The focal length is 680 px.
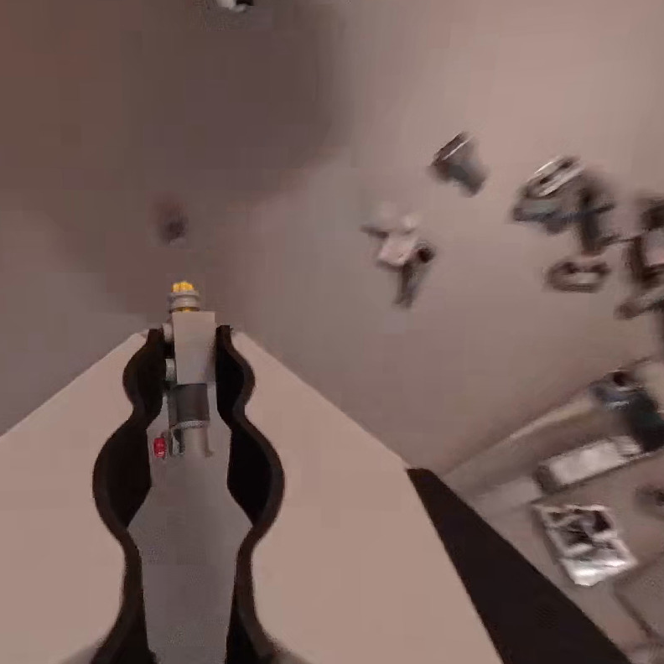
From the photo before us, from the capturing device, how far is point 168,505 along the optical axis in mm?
199

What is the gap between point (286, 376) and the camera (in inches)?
4.54

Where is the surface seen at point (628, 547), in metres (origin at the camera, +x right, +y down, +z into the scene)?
(0.080, 0.062, 0.205)

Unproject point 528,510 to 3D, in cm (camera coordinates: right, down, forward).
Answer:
(5.4, 5.3, 20.6)

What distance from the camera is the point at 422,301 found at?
21.6cm

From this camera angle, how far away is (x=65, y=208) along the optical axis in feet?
0.704

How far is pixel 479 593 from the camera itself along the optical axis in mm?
78

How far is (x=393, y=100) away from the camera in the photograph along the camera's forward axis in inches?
8.96

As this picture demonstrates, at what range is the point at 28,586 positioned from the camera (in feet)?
0.222

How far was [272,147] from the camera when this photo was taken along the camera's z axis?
222 mm

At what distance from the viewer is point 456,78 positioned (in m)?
0.230
